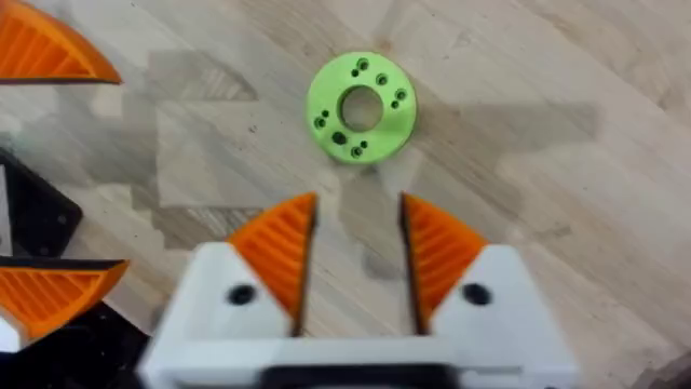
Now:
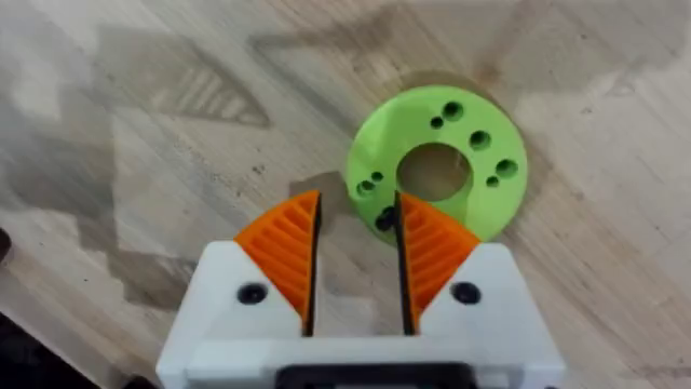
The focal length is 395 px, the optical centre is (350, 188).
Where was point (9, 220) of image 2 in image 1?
[82, 197]
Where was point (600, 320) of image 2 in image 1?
[494, 200]
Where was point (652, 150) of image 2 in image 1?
[491, 75]
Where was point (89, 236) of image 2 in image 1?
[138, 199]
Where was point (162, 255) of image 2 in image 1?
[192, 206]
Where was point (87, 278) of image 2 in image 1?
[137, 234]
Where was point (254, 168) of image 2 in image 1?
[249, 128]
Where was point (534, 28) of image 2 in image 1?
[404, 14]
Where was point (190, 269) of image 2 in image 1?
[210, 213]
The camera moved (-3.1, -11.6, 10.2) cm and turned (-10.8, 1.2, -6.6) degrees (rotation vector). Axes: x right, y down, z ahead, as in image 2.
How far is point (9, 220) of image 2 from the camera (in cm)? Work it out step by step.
Same point in image 1: (82, 197)
Lens distortion: small
Without the rotation = (82, 197) rotated by (10.8, -1.2, 6.6) degrees = (69, 89)
Shift in y = 89 - 220 = -131 px
Pixels from centre = 89 - 188 = -99 px
Depth = (focal length * move down - pixels from centre * move ahead) / shift = (395 * (-11.6) - (-99) * 10.2) / (-131) = (-4582 - (-1009.8)) / (-131) = -3572.2 / (-131) = 27.3 cm
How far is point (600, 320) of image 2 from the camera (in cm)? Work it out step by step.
Same point in image 1: (494, 200)
Lens distortion: small
Without the rotation = (494, 200) rotated by (10.8, -1.2, 6.6) degrees = (488, 142)
Shift in y = 142 - 320 = -178 px
Pixels from centre = 142 - 188 = -46 px
Depth = (focal length * move down - pixels from centre * move ahead) / shift = (395 * (-11.6) - (-46) * 10.2) / (-178) = (-4582 - (-469.2)) / (-178) = -4112.8 / (-178) = 23.1 cm
